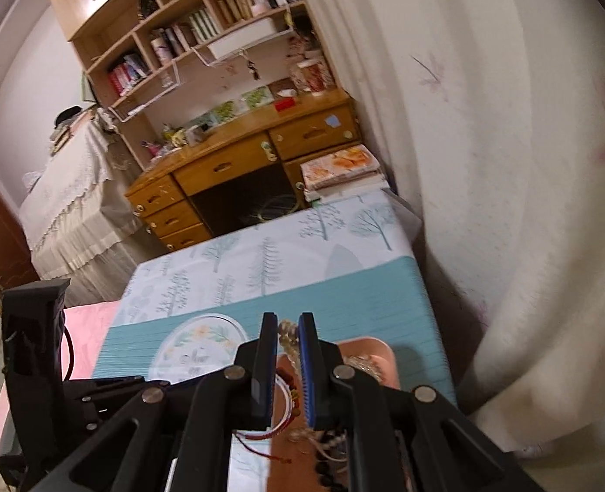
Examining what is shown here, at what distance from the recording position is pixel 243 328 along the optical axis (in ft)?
1.235

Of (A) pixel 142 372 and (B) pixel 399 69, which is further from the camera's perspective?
(A) pixel 142 372

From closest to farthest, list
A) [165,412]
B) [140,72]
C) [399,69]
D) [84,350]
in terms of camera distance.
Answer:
[165,412] < [399,69] < [84,350] < [140,72]

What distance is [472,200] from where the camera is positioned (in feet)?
0.903

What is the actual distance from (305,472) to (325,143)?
1019 millimetres

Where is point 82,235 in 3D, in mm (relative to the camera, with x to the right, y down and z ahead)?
(-1315, -72, 1202)

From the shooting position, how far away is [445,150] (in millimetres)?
278

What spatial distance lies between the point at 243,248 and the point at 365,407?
478 millimetres

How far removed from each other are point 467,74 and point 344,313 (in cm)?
31.3

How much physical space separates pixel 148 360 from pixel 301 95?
1241mm

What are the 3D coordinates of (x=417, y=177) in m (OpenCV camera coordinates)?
(0.257, -0.151, 0.541)

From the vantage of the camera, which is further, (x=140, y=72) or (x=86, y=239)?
(x=86, y=239)

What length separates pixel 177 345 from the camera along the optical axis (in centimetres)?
39.3

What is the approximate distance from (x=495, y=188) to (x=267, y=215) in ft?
4.049

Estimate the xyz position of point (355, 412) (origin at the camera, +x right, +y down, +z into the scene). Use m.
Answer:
(0.015, 0.044, 0.060)

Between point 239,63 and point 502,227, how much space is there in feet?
4.852

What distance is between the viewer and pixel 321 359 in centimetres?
8.6

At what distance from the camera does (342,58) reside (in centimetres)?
81.4

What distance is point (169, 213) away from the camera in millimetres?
1227

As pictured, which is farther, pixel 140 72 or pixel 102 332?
pixel 140 72

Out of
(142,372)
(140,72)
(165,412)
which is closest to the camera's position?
(165,412)

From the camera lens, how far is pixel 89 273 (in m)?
1.371

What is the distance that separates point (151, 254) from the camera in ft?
4.532
